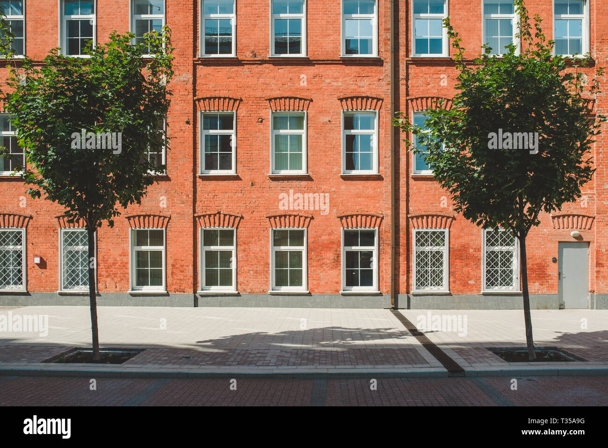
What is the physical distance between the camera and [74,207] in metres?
7.80

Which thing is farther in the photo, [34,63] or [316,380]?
[34,63]

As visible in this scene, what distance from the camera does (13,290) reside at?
46.8ft

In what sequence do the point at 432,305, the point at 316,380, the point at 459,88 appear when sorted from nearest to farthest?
the point at 316,380 < the point at 459,88 < the point at 432,305

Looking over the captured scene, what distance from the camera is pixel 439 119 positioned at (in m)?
8.41

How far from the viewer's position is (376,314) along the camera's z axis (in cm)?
1283

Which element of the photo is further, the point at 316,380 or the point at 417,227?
the point at 417,227

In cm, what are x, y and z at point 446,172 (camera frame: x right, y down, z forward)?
(275, -99, 829)

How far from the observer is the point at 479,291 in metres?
13.9

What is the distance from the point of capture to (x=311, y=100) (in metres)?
14.0

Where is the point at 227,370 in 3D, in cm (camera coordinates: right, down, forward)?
(-125, 240, 705)

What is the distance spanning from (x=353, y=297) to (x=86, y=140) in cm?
909

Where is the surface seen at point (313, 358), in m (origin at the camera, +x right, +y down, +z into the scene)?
(0.17, 2.44, 7.83)

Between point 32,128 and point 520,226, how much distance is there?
9.01 metres

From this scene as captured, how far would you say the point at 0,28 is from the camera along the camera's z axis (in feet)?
26.2

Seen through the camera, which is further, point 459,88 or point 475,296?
point 475,296

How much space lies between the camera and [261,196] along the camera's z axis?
1392 cm

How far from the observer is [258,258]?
13914 millimetres

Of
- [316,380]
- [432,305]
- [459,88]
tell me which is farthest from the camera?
[432,305]

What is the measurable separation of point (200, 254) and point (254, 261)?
5.93 ft

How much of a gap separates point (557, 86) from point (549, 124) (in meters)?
0.66

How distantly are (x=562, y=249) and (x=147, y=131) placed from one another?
13.1 metres
